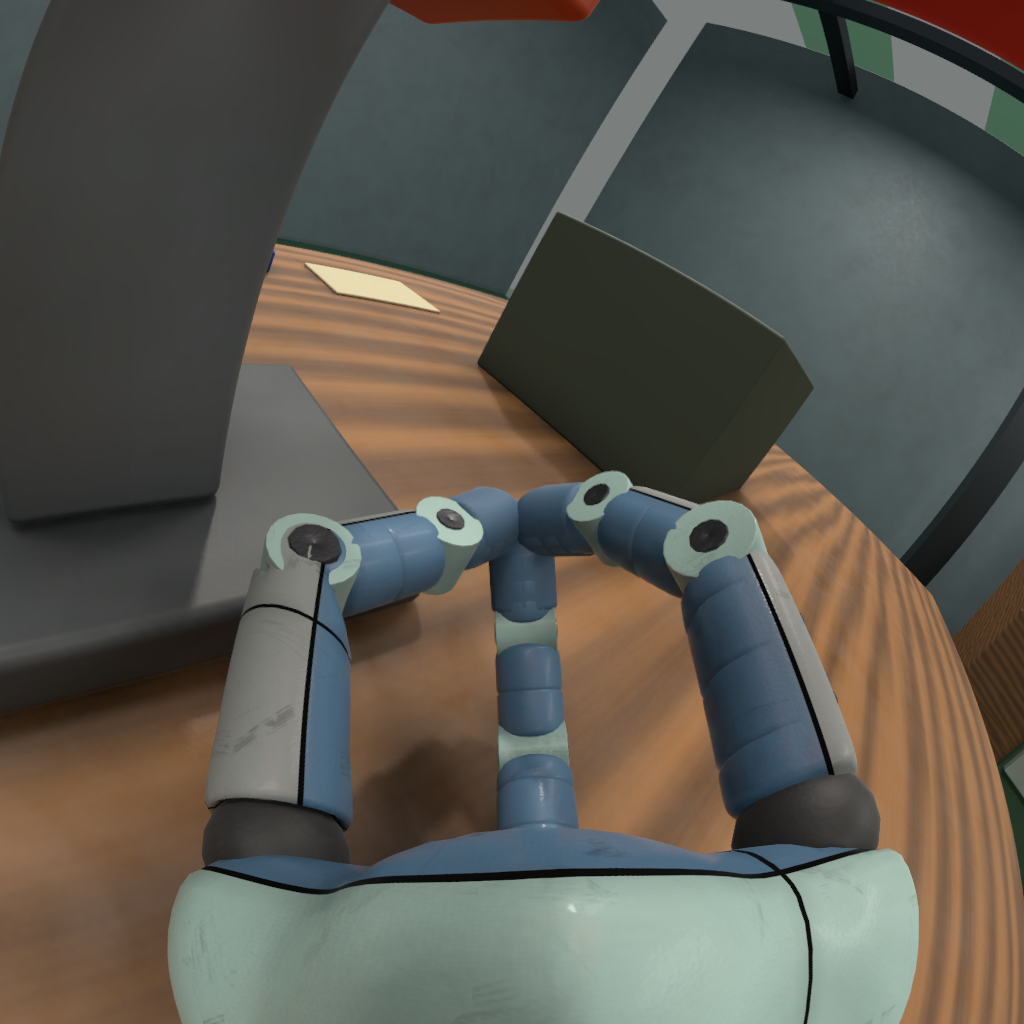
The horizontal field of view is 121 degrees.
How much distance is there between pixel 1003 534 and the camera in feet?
10.092

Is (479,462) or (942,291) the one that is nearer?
(479,462)

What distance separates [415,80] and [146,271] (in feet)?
18.821

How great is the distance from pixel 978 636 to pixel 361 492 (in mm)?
3202

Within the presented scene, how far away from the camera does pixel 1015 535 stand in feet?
9.775

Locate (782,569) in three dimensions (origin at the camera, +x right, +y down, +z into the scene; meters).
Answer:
(0.258, 0.055, 0.412)

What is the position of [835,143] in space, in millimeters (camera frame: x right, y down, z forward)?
(3620, -4123, 3452)

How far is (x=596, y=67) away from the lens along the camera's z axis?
4.509 m

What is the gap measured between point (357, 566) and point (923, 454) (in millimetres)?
5476

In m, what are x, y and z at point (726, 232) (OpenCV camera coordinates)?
(2.461, -3.207, 4.562)

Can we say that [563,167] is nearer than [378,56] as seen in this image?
No

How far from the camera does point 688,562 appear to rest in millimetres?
77

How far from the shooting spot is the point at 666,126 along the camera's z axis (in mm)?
4663

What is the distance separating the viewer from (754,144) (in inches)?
159.74

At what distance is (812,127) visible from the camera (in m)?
3.555

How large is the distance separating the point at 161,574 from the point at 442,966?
0.396 feet

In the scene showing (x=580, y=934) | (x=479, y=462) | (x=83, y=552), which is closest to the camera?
(x=580, y=934)

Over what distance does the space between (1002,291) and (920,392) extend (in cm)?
156.0

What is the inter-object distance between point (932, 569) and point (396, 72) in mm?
6552

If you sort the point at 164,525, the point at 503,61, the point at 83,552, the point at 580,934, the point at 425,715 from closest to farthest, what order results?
the point at 580,934, the point at 83,552, the point at 164,525, the point at 425,715, the point at 503,61

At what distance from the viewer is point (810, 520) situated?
26.40 inches

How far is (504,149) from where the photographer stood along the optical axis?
4.902 meters

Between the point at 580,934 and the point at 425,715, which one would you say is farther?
the point at 425,715
